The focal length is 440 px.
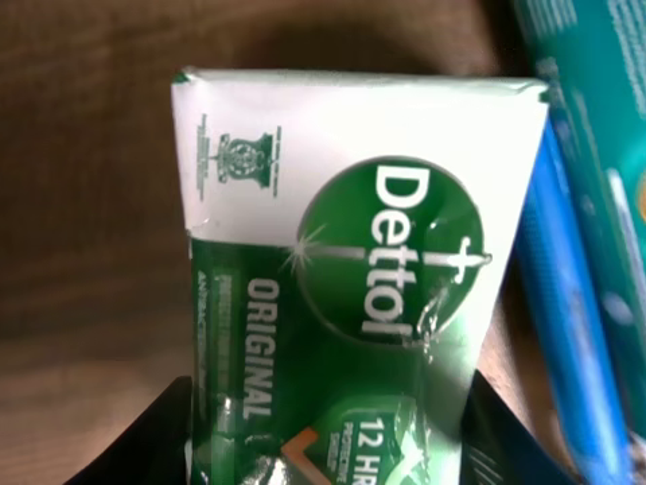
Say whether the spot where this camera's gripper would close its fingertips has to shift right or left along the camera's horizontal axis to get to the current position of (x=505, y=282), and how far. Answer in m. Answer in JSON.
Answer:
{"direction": "right", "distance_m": 0.048}

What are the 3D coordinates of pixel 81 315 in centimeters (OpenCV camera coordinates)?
(-5.6, 1.7, 9.8)

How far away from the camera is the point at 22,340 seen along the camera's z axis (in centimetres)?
9.9

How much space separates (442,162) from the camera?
5.9cm

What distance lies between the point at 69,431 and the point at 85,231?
0.054m

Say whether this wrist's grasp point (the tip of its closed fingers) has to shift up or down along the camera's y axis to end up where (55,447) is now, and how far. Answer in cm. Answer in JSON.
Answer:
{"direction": "down", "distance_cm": 1.9}

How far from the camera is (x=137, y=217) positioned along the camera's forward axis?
0.092 meters

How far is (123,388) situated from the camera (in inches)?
4.09

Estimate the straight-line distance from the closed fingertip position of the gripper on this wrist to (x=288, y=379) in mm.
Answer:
32

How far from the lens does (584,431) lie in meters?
0.100

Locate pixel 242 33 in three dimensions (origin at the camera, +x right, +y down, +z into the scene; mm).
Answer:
(-16, -41, 84)

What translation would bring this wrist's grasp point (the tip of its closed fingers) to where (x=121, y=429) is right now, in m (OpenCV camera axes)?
(-0.045, 0.013, 0.013)

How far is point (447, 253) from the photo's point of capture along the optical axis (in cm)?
6.3

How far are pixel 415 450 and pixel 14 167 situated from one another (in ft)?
0.312

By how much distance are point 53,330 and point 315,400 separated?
70mm

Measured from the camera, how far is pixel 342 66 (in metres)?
0.087

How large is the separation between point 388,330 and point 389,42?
2.21 inches

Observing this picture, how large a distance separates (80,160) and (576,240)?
0.102 metres

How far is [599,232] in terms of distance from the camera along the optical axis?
0.281 ft

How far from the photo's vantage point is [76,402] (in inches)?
4.10

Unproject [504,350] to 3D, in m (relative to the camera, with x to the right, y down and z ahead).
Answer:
(0.043, 0.026, 0.107)

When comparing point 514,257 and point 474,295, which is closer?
point 474,295

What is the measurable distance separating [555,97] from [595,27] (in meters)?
0.012

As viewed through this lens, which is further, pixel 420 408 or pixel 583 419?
pixel 583 419

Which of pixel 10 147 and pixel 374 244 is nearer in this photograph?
pixel 374 244
